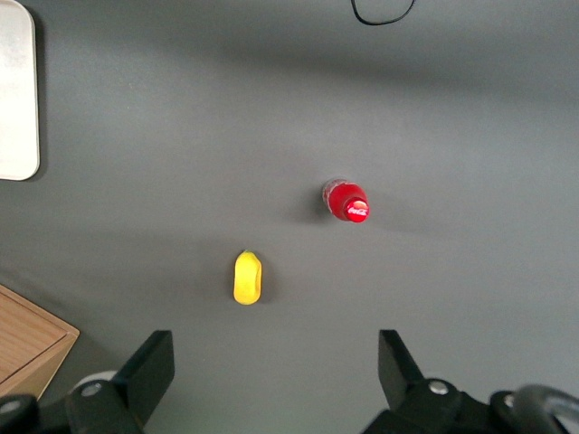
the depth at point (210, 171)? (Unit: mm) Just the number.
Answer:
580
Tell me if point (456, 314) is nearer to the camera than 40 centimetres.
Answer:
Nope
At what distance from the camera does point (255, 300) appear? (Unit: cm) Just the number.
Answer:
58.7
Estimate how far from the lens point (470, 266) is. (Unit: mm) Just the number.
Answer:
638
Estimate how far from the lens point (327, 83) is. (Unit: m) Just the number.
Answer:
0.565
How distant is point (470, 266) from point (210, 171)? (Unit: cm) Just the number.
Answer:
48.0
